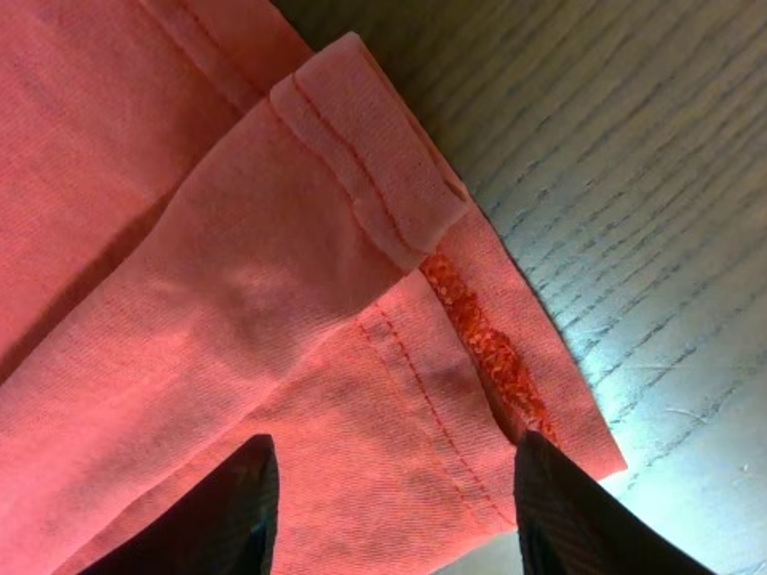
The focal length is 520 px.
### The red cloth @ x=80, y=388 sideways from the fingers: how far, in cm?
left: 7.4 cm

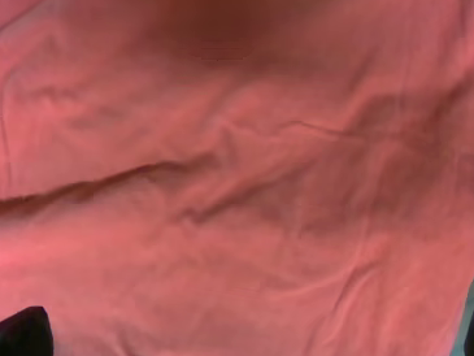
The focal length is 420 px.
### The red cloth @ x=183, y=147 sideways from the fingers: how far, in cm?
left: 4.5 cm

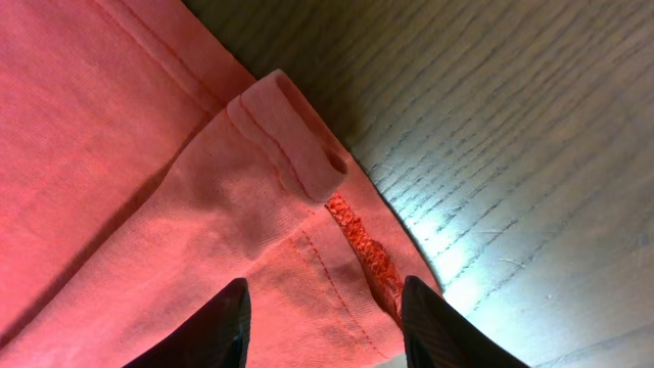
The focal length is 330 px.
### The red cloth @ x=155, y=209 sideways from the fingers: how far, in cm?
left: 5.9 cm

